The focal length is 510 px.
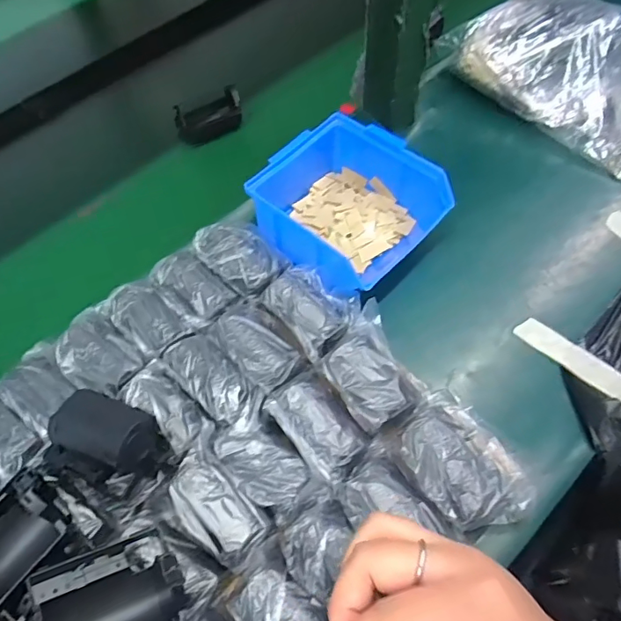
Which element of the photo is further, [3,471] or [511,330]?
[511,330]

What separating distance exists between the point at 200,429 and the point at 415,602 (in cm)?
18.3

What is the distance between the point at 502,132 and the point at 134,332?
0.419m

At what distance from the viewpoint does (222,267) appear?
1.313ft

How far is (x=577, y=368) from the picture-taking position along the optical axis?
0.404m

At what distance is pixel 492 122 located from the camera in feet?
1.779

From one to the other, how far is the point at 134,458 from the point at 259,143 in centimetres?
39.0

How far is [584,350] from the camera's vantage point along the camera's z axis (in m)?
0.412

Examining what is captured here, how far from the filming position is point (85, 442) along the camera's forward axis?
0.302m

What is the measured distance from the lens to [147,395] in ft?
1.121

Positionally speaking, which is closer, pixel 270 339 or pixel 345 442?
pixel 345 442

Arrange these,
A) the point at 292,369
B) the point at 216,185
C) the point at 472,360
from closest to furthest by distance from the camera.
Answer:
the point at 292,369, the point at 472,360, the point at 216,185

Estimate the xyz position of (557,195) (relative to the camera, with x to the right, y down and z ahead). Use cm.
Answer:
(23.6, -10.9, 50.3)

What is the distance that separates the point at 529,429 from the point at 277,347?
0.200 m

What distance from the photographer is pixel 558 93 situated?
1.716 feet

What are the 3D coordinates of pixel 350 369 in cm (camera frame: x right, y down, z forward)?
(2.7, 4.2, 35.2)

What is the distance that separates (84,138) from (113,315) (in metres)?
0.392

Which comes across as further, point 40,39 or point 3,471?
point 40,39

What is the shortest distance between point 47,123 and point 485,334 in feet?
1.892

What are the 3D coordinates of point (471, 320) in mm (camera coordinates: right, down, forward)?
(140, 9, 451)

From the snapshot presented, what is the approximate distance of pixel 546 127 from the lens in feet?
1.741

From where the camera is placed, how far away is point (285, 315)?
37.7cm

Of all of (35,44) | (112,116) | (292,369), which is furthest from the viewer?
(35,44)
